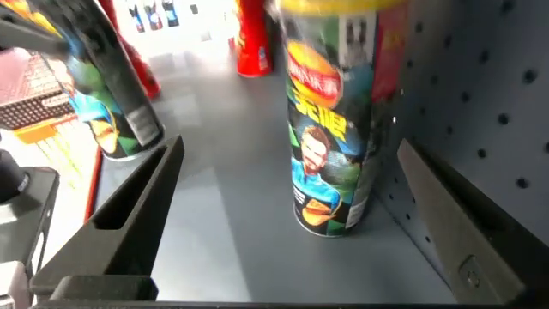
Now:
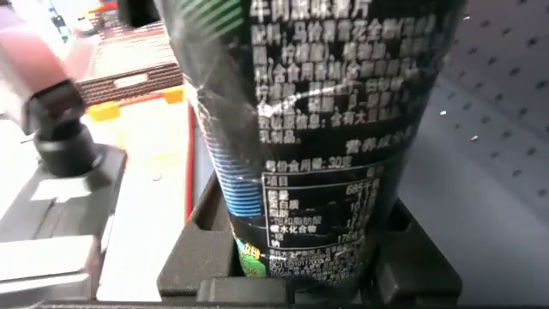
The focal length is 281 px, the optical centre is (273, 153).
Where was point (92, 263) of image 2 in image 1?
[18, 289]
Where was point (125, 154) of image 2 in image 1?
[56, 174]
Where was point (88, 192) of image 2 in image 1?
[13, 218]
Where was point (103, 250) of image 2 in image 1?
[31, 272]
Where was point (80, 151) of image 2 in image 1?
[2, 177]
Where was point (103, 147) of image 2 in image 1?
[29, 170]
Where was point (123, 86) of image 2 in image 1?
[51, 105]
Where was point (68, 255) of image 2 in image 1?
out of view
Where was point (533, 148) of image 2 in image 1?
hidden
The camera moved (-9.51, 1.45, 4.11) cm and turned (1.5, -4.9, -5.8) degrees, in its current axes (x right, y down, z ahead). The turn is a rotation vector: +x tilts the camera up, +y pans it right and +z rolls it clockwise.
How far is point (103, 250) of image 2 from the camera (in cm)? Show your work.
In image 1: (31, 272)
Lens distortion: small
With the camera's turn undone = (31, 272) rotated by (-1.5, 4.9, 5.8) degrees = (58, 250)
Parallax in x = 58 - 103 = -45 px
Pixels from centre = 58 - 273 = -215 px
Depth = (focal length · move right - pixels from centre · move ahead) / parallax = (281 · (-9.51) - (-215) · 4.11) / (-45) = (-2672.31 - (-883.65)) / (-45) = -1788.66 / (-45) = 39.7 cm
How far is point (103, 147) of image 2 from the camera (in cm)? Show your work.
In image 1: (29, 170)
Lens distortion: small
With the camera's turn undone = (29, 170) rotated by (-1.5, 4.9, 5.8) degrees = (67, 154)
Parallax in x = 67 - 103 = -36 px
Pixels from centre = 67 - 273 = -206 px
Depth = (focal length · move right - pixels from centre · move ahead) / parallax = (281 · (-9.51) - (-206) · 4.11) / (-36) = (-2672.31 - (-846.66)) / (-36) = -1825.65 / (-36) = 50.7 cm
